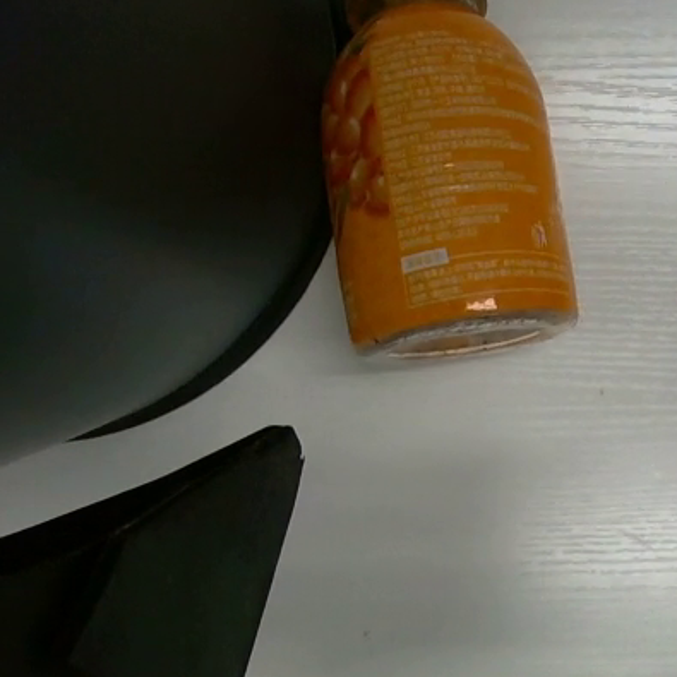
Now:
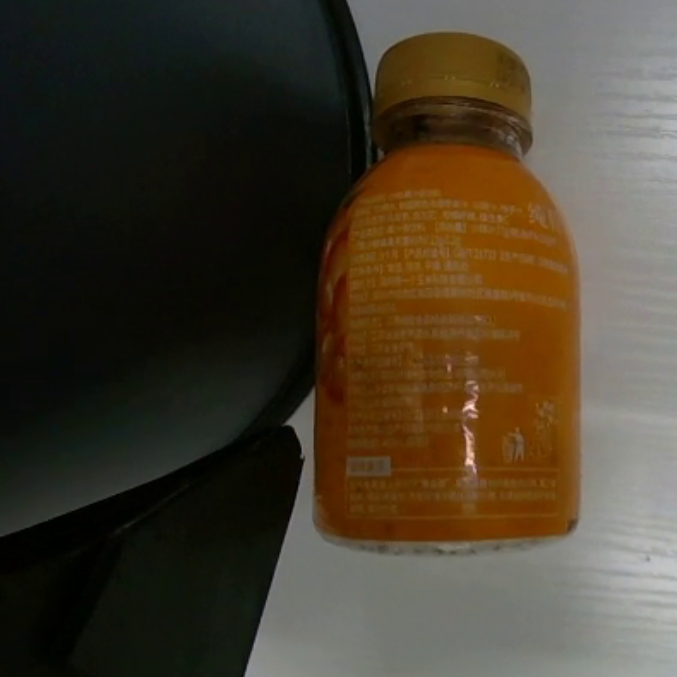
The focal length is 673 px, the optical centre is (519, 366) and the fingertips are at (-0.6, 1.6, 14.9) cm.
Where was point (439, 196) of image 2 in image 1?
[449, 35]
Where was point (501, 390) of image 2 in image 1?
[524, 190]
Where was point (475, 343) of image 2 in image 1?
[500, 151]
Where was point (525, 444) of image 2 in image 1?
[545, 235]
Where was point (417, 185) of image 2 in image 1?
[427, 28]
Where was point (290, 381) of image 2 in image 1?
[295, 267]
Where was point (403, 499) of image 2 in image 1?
[463, 280]
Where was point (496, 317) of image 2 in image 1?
[511, 132]
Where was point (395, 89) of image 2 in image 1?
out of view
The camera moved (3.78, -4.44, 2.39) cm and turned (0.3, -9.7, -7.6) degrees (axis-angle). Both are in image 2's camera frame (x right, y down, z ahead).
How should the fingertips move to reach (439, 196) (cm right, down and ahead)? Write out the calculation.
Same point in image 1: (449, 35)
Lens distortion: small
Without the rotation = (449, 35) rotated by (-0.3, 9.7, 7.6) degrees = (607, 40)
Shift in x = 607 - 439 = 168 px
Pixels from centre = 607 - 519 = 88 px
Depth = (focal length * move right - pixels from centre * move ahead) / shift = (673 * 3.78 - 88 * 2.39) / 168 = (2543.94 - 210.32) / 168 = 2333.62 / 168 = 13.9 cm
Right of the camera = (x - centre x) * depth / focal length = (439 - 519) * 13.9 / 673 = -1.7 cm
Down from the camera = (y - centre y) * depth / focal length = (196 - 366) * 13.9 / 673 = -3.5 cm
From the fingertips = (right, down, depth) - fingertips = (-1.7, -3.5, 13.9) - (-0.6, 1.6, 14.9) = (-1.1, -5.1, -1.0) cm
Between the fingers? no
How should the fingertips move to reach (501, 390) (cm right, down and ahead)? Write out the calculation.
Same point in image 1: (524, 190)
Lens distortion: small
Without the rotation = (524, 190) rotated by (-0.3, 9.7, 7.6) degrees = (662, 200)
Shift in y = 200 - 390 = -190 px
Pixels from centre = 200 - 366 = -166 px
Depth = (focal length * move down - pixels from centre * move ahead) / shift = (673 * (-4.44) - (-166) * 2.39) / (-190) = (-2988.12 - (-396.74)) / (-190) = -2591.38 / (-190) = 13.6 cm
Right of the camera = (x - centre x) * depth / focal length = (501 - 519) * 13.6 / 673 = -0.4 cm
Down from the camera = (y - centre y) * depth / focal length = (390 - 366) * 13.6 / 673 = 0.5 cm
From the fingertips = (right, down, depth) - fingertips = (-0.4, 0.5, 13.6) - (-0.6, 1.6, 14.9) = (0.2, -1.1, -1.3) cm
Between the fingers? maybe
